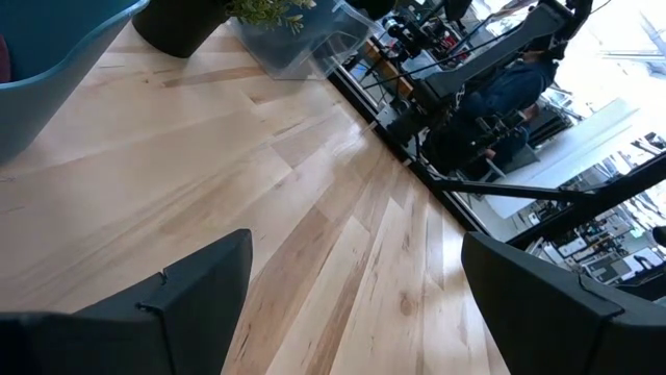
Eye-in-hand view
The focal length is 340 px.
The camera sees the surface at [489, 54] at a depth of 65 centimetres.
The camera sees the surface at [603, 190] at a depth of 70 centimetres.
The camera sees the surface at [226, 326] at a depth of 9 centimetres.
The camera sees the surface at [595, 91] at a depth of 381 centimetres.
